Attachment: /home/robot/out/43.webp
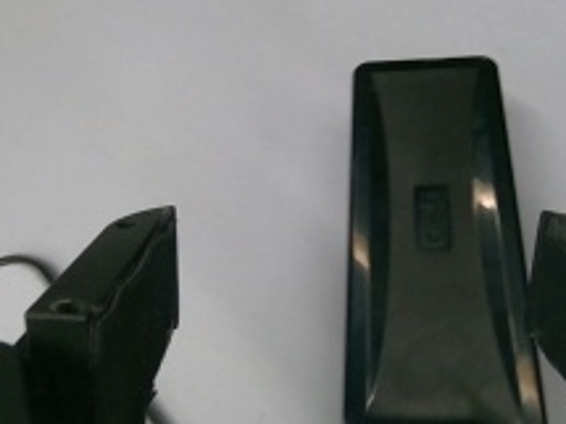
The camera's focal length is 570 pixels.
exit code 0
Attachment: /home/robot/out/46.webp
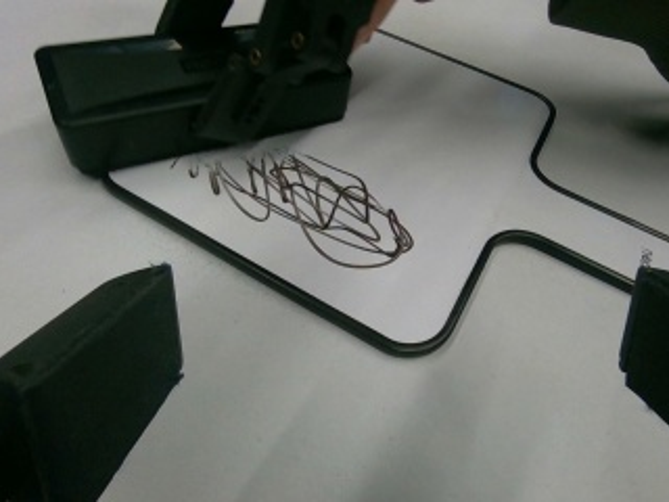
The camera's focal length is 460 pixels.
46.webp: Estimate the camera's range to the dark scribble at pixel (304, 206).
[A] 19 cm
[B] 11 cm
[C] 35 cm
[A] 19 cm
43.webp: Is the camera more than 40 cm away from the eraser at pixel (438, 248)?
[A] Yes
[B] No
[B] No
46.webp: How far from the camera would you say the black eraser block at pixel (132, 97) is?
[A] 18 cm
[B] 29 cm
[A] 18 cm
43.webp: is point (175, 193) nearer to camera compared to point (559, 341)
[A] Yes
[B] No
[B] No
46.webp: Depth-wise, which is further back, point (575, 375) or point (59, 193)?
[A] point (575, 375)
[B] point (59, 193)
[B] point (59, 193)
